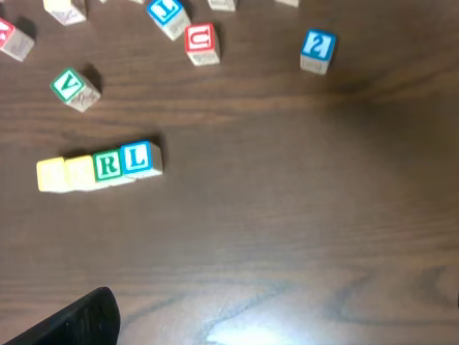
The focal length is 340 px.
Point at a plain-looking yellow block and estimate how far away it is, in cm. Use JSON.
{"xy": [52, 179], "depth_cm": 34.1}
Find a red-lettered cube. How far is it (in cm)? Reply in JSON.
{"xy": [202, 41], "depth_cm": 34.8}
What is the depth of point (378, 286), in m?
0.340
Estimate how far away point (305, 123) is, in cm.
36.3
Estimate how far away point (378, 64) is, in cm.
36.7
